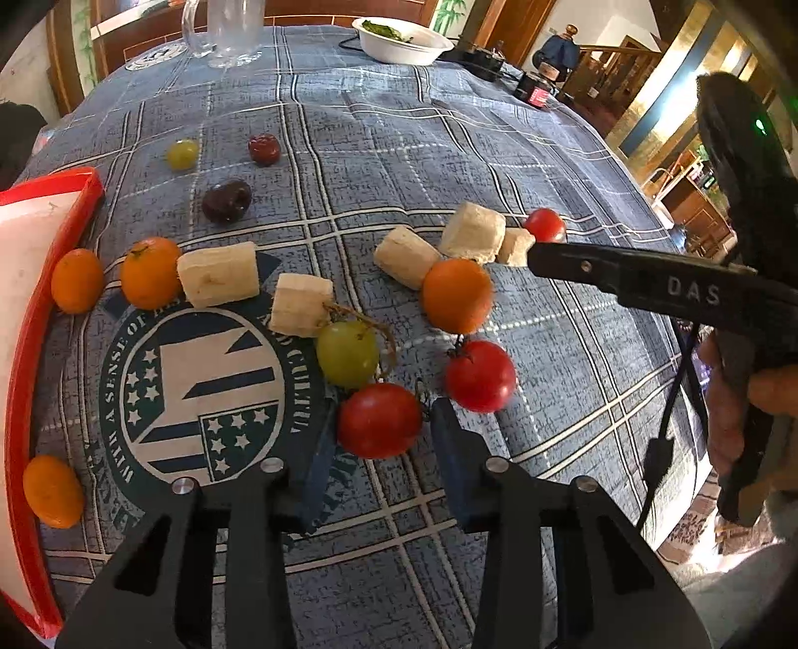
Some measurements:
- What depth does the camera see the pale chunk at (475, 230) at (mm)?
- The camera is 156 mm from the pale chunk at (475, 230).
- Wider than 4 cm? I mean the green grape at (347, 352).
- no
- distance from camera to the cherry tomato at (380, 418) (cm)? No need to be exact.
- I'd estimate 11 cm.
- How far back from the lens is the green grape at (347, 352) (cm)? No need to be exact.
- Around 12 cm.
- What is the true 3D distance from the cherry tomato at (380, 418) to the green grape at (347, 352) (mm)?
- About 28 mm.
